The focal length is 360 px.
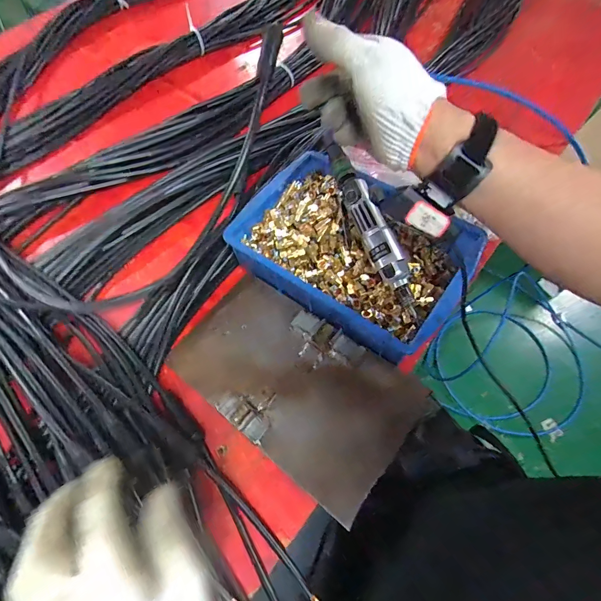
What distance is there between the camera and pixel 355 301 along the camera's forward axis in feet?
1.468

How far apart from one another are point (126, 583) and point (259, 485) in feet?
0.653

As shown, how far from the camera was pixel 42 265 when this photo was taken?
548 mm

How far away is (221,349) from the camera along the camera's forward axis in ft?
1.588

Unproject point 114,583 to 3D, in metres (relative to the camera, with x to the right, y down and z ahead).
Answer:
(-0.117, 0.178, 0.226)

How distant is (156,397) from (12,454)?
0.165 m

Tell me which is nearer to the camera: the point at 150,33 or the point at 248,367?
the point at 248,367

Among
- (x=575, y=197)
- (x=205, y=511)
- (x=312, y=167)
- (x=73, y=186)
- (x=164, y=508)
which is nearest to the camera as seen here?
(x=164, y=508)

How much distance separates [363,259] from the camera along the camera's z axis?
19.05 inches

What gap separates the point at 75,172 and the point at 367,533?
72.0 cm

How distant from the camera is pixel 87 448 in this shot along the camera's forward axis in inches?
15.35

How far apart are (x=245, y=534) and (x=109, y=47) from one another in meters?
1.098

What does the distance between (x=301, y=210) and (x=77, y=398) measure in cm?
36.2

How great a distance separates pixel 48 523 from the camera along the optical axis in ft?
0.797

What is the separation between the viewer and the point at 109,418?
0.414 metres

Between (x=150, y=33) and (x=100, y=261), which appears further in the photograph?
(x=150, y=33)

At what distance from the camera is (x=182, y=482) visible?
39.9cm

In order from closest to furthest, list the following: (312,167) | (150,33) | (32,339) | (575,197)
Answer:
(575,197), (32,339), (312,167), (150,33)

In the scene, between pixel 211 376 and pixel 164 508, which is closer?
pixel 164 508

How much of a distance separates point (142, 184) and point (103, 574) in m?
0.585

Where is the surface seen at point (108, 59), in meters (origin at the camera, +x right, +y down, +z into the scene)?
(-0.475, -0.595, 0.888)

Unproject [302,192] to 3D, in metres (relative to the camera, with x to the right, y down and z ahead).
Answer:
(0.003, -0.158, 0.530)

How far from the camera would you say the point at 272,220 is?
0.503 meters
